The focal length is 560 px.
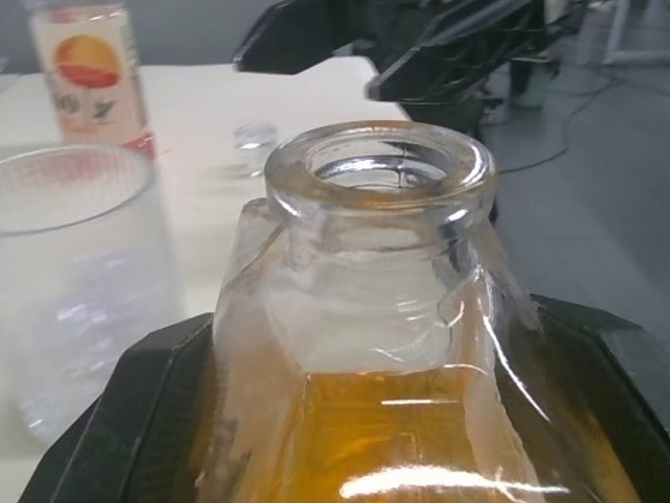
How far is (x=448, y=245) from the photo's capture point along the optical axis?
0.084m

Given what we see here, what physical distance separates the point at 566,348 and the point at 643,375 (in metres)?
0.011

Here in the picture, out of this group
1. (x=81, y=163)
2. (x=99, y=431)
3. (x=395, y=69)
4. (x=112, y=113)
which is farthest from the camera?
(x=112, y=113)

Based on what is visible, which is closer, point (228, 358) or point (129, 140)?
point (228, 358)

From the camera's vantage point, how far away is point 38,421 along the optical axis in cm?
19.6

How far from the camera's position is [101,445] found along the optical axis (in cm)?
6.0

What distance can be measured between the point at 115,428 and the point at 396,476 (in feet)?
0.113

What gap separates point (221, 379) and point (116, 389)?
0.048 ft

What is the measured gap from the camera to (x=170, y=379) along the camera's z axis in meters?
0.069

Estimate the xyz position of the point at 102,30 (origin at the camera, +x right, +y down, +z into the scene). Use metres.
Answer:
(-0.149, -0.141, 0.354)

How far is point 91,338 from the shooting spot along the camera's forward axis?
170 mm

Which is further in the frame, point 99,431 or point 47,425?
point 47,425

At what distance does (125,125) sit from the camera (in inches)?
14.99

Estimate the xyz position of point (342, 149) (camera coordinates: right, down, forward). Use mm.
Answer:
(1, -17, 95)

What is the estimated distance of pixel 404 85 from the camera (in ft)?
0.532

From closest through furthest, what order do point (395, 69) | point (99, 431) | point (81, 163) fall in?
point (99, 431) < point (395, 69) < point (81, 163)

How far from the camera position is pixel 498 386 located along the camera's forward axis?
7.4 centimetres

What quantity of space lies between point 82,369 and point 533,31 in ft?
0.617

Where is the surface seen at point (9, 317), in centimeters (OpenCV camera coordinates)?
(-9.8, 2.0, 16.3)

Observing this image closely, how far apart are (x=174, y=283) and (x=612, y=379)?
16.7 cm

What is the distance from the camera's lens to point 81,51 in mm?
352

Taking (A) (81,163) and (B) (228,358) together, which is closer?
(B) (228,358)

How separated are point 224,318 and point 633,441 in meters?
0.058
